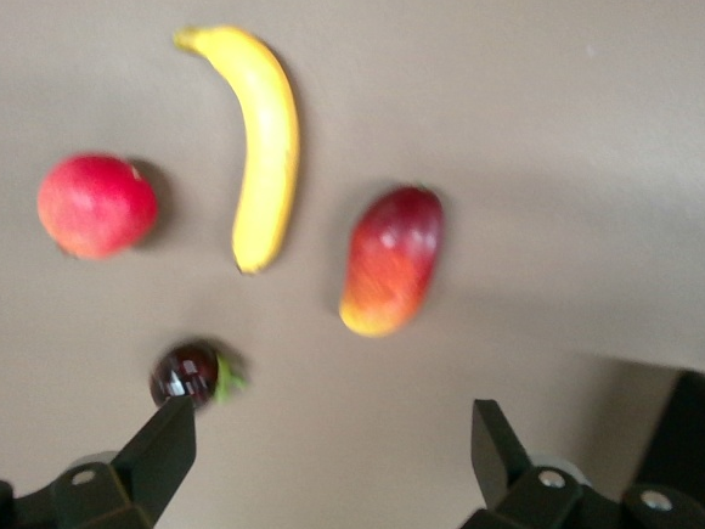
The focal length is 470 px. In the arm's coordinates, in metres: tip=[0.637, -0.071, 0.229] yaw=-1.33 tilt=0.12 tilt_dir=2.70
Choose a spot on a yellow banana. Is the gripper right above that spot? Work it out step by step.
Yellow banana: at (260, 150)
Where the gripper would land: (367, 285)
Gap right in the image ≈ -0.076 m
Gap up in the image ≈ 0.099 m
Image right, in the arm's axes = (cos(yaw), sin(yaw)) = (cos(-1.33), sin(-1.33)) = (0.238, -0.971)
Image up, in the arm's axes = (-sin(yaw), cos(yaw)) = (0.971, 0.238)
Move = gap right * image right + gap up * image up = -0.076 * (0.238, -0.971) + 0.099 * (0.971, 0.238) = (0.078, 0.097) m
Target = tip + move = (0.637, -0.071) + (0.078, 0.097) = (0.715, 0.026) m
Length of the move = sqrt(0.078^2 + 0.097^2) = 0.124 m
Lined up (within 0.02 m)? 0.124 >= 0.02, so no
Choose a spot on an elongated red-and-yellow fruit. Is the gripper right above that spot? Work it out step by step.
Elongated red-and-yellow fruit: at (393, 260)
Where the gripper would land: (367, 285)
Gap right in the image ≈ 0.019 m
Gap up in the image ≈ 0.019 m
Image right, in the arm's axes = (cos(yaw), sin(yaw)) = (cos(-1.33), sin(-1.33)) = (0.238, -0.971)
Image up, in the arm's axes = (-sin(yaw), cos(yaw)) = (0.971, 0.238)
Move = gap right * image right + gap up * image up = 0.019 * (0.238, -0.971) + 0.019 * (0.971, 0.238) = (0.023, -0.014) m
Target = tip + move = (0.637, -0.071) + (0.023, -0.014) = (0.660, -0.085) m
Length of the move = sqrt(0.023^2 + (-0.014)^2) = 0.027 m
Lined up (within 0.02 m)? 0.027 >= 0.02, so no
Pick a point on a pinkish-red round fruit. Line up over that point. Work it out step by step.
Pinkish-red round fruit: at (95, 206)
Where the gripper would land: (367, 285)
Gap right in the image ≈ -0.193 m
Gap up in the image ≈ 0.063 m
Image right, in the arm's axes = (cos(yaw), sin(yaw)) = (cos(-1.33), sin(-1.33)) = (0.238, -0.971)
Image up, in the arm's axes = (-sin(yaw), cos(yaw)) = (0.971, 0.238)
Move = gap right * image right + gap up * image up = -0.193 * (0.238, -0.971) + 0.063 * (0.971, 0.238) = (0.015, 0.202) m
Target = tip + move = (0.637, -0.071) + (0.015, 0.202) = (0.652, 0.131) m
Length of the move = sqrt(0.015^2 + 0.202^2) = 0.203 m
Lined up to begin with (within 0.02 m)? 0.203 >= 0.02, so no
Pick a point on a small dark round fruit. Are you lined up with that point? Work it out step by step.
Small dark round fruit: at (189, 376)
Where the gripper would land: (367, 285)
Gap right in the image ≈ -0.145 m
Gap up in the image ≈ -0.077 m
Image right, in the arm's axes = (cos(yaw), sin(yaw)) = (cos(-1.33), sin(-1.33)) = (0.238, -0.971)
Image up, in the arm's axes = (-sin(yaw), cos(yaw)) = (0.971, 0.238)
Move = gap right * image right + gap up * image up = -0.145 * (0.238, -0.971) + (-0.077) * (0.971, 0.238) = (-0.109, 0.122) m
Target = tip + move = (0.637, -0.071) + (-0.109, 0.122) = (0.528, 0.051) m
Length of the move = sqrt((-0.109)^2 + 0.122^2) = 0.164 m
Lined up (within 0.02 m)? 0.164 >= 0.02, so no
